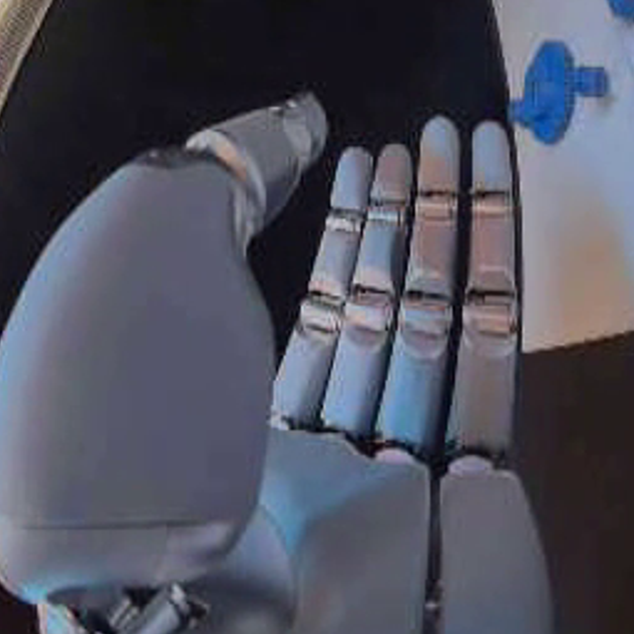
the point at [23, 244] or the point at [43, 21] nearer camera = The point at [23, 244]
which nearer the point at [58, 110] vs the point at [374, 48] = The point at [374, 48]
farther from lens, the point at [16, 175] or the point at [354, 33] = The point at [16, 175]
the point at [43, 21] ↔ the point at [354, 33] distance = 144 centimeters
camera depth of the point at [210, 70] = 73 centimeters
